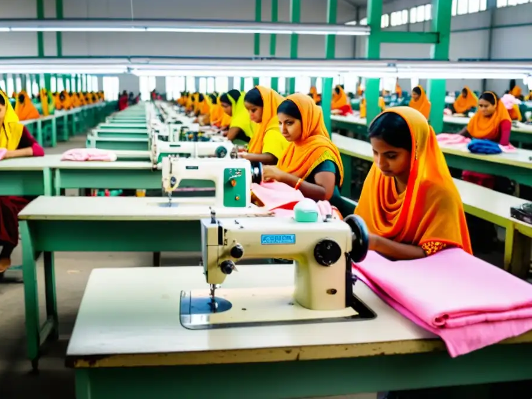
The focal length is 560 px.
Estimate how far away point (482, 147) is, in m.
4.94
